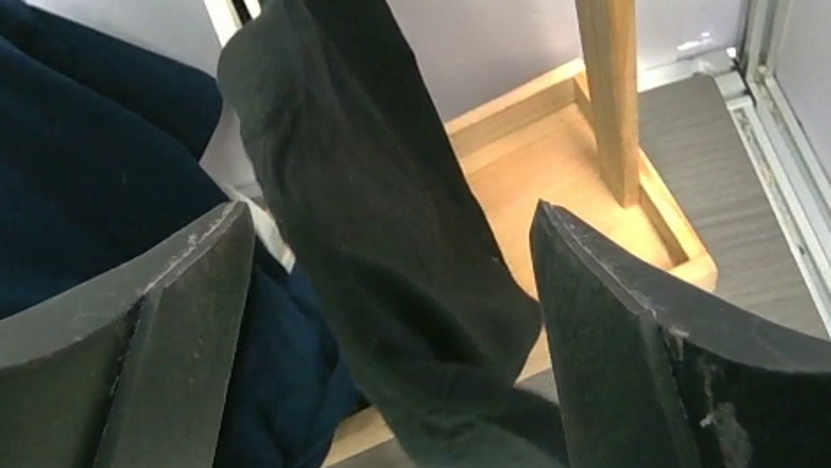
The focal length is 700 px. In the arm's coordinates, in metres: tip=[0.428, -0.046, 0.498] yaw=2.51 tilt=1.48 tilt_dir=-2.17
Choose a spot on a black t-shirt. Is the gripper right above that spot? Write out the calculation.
Black t-shirt: pixel (387, 304)
Going straight down, the gripper lands at: (461, 317)
Error right in the picture ≈ -0.012 m
Error up in the picture ≈ -0.005 m
Picture right, in the arm's axes = (cos(yaw), sin(yaw)) = (cos(2.51), sin(2.51)) = (-0.807, 0.590)
Picture up, in the arm's axes = (-sin(yaw), cos(yaw)) = (-0.590, -0.807)
Move = error right * picture right + error up * picture up = -0.012 * (-0.807, 0.590) + (-0.005) * (-0.590, -0.807) = (0.013, -0.003) m
Target = tip + move = (0.428, -0.046) + (0.013, -0.003) = (0.441, -0.049) m
Distance to move = sqrt(0.013^2 + (-0.003)^2) = 0.013 m
Lined up (within 0.02 m)? 0.013 < 0.02, so yes
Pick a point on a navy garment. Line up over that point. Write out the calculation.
Navy garment: pixel (23, 149)
Going straight down, the gripper lands at: (461, 317)
Error right in the picture ≈ -0.294 m
Error up in the picture ≈ 0.167 m
Picture right, in the arm's axes = (cos(yaw), sin(yaw)) = (cos(2.51), sin(2.51)) = (-0.807, 0.590)
Picture up, in the arm's axes = (-sin(yaw), cos(yaw)) = (-0.590, -0.807)
Move = error right * picture right + error up * picture up = -0.294 * (-0.807, 0.590) + 0.167 * (-0.590, -0.807) = (0.139, -0.308) m
Target = tip + move = (0.428, -0.046) + (0.139, -0.308) = (0.567, -0.354) m
Distance to move = sqrt(0.139^2 + (-0.308)^2) = 0.338 m
Lined up before moving (within 0.02 m)? 0.338 >= 0.02, so no
